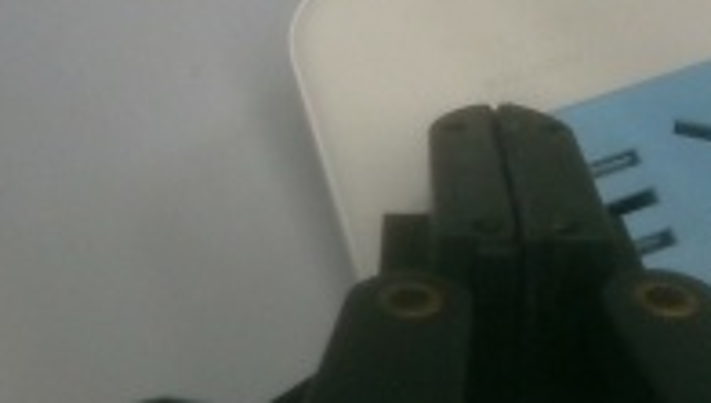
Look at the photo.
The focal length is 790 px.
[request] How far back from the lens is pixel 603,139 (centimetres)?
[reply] About 11.5 cm.
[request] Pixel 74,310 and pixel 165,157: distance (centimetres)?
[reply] Approximately 3.0 cm.
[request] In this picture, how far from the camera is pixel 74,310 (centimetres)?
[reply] I'd say 14.4 cm.
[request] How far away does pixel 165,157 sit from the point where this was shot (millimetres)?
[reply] Looks like 149 mm.
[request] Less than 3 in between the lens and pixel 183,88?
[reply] No.
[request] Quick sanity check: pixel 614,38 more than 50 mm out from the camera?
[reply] Yes.
